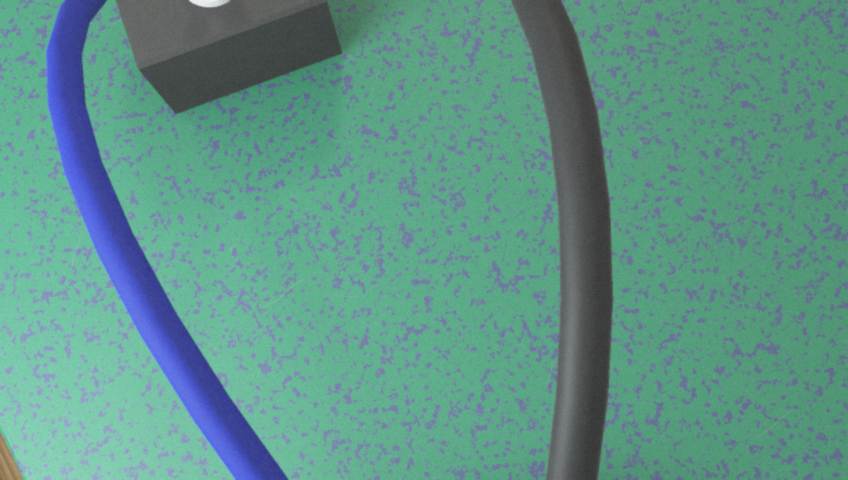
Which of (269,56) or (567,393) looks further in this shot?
(269,56)

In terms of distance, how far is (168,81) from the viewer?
47.7cm

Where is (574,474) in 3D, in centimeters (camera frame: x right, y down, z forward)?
(3.0, 4.6, 20.6)

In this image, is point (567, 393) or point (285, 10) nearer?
point (567, 393)

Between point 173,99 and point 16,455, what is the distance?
0.181 m

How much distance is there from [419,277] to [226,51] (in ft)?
0.446

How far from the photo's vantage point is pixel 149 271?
0.243m

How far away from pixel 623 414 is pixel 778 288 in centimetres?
9.4

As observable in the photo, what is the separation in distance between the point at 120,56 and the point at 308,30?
0.108m

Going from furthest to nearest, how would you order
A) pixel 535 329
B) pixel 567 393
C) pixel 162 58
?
pixel 535 329 → pixel 162 58 → pixel 567 393

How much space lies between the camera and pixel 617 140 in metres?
0.505

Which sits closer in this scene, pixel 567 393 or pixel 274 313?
pixel 567 393

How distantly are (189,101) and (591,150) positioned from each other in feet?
1.100

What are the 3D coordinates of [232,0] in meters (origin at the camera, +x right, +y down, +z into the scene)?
(-0.084, -0.105, 0.458)

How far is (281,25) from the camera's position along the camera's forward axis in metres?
0.464

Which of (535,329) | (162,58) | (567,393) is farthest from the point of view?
(535,329)

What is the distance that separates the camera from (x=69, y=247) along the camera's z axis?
0.504 meters

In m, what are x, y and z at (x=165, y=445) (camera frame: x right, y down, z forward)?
(-0.119, 0.095, 0.483)

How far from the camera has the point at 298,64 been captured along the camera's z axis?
51.1cm

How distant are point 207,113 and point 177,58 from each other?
6.0 cm

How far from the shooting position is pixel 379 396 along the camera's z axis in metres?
0.484

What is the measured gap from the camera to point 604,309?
0.203 m

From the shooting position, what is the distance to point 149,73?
0.462m
